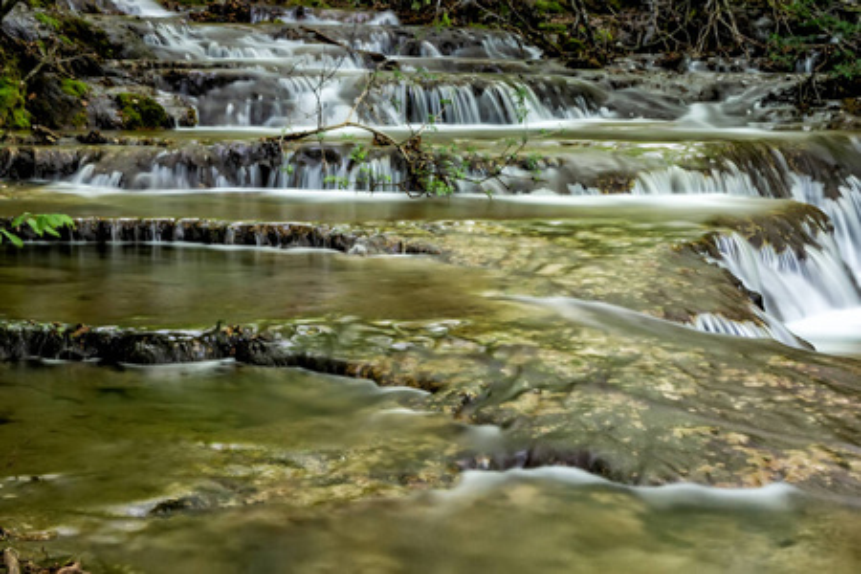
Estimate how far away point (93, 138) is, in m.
9.68
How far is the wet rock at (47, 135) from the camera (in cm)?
963.3
